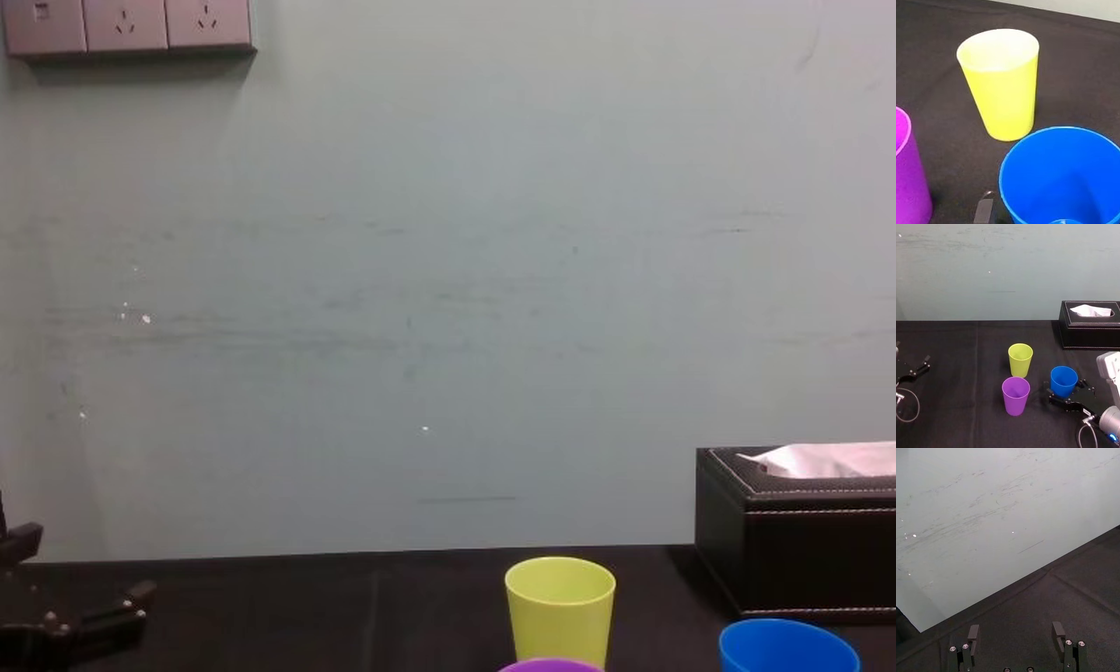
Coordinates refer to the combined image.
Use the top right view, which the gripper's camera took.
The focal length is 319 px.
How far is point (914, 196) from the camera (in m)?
0.195
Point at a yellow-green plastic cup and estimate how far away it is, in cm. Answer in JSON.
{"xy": [1001, 85], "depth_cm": 23.3}
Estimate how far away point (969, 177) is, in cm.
25.5
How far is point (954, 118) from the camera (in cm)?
31.1
